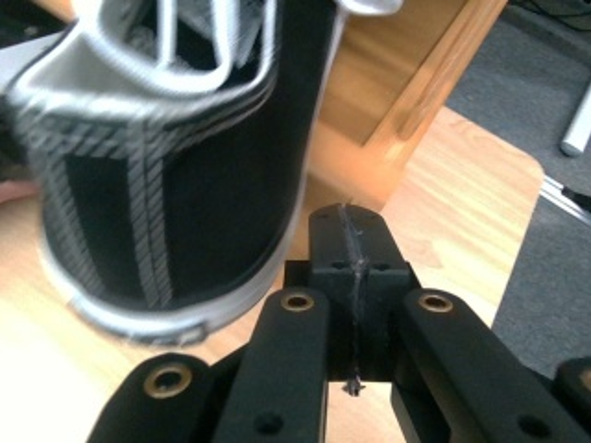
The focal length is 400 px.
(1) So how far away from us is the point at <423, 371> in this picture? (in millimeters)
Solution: The point at <423, 371> sits about 63mm away.
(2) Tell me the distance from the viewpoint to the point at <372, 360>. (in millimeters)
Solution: Roughly 83mm.
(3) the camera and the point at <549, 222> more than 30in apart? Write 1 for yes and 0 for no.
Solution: 1
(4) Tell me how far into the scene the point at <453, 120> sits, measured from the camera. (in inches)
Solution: It's 17.8in away.
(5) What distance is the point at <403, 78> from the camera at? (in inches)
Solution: About 8.1in.
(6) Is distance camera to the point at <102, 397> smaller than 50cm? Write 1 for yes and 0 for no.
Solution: 1
